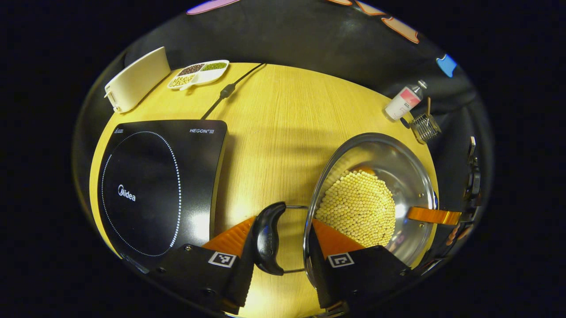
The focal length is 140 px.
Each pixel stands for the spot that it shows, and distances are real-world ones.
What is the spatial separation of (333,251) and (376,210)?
0.154 meters

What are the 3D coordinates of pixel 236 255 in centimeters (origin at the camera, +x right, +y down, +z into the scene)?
(-2.9, 6.6, 6.6)

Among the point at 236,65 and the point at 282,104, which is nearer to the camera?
the point at 282,104

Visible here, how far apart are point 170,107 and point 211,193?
25.0cm

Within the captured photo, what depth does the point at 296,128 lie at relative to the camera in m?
0.230

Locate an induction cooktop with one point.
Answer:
(159,185)

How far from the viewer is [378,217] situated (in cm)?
17.5

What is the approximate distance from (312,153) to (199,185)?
167 millimetres

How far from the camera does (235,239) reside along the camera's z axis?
94 mm

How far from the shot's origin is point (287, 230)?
16.7 cm

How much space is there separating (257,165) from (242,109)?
0.124 metres

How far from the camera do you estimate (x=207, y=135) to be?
14.7cm

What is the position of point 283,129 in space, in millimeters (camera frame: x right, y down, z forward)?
(0, -62, 224)

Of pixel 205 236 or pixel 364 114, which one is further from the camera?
pixel 364 114

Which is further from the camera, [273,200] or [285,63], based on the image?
[285,63]

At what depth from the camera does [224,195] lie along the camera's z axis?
172mm

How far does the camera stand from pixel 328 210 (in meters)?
0.169

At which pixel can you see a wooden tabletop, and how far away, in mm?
(283, 132), 221 mm

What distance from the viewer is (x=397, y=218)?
0.180m
